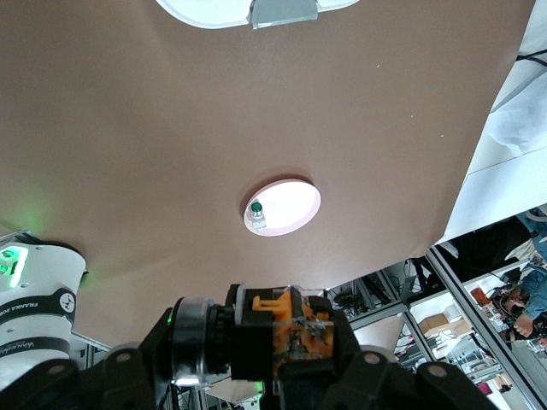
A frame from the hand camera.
Which one is farther, camera-wise: the surface at 258,267 or the surface at 338,329? -> The surface at 258,267
Compared with the surface at 502,36, is the surface at 521,393 closer to the camera? -> No
How far back from the lens is the surface at 219,44? -> 0.461 meters
Kindly provide the distance between the surface at 153,157 and the surface at 258,267. -> 0.494 meters
Along the viewing direction, how far away is the surface at 153,157? -> 0.570 meters
Let me know the depth of the surface at 196,294. -> 0.968 meters
